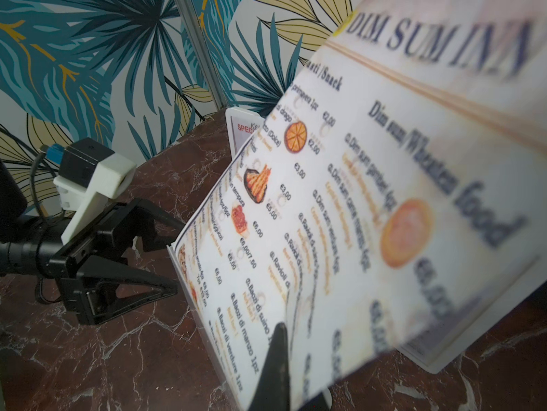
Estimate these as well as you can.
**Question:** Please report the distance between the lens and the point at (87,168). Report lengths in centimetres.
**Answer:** It's roughly 21.0 centimetres from the lens.

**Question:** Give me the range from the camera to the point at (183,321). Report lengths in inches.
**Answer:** It's 15.0 inches away.

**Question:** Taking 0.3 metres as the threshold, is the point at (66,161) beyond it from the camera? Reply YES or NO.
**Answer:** NO

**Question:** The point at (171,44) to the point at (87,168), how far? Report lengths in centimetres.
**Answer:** The distance is about 63.7 centimetres.

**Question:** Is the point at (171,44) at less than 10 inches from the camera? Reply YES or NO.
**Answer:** NO

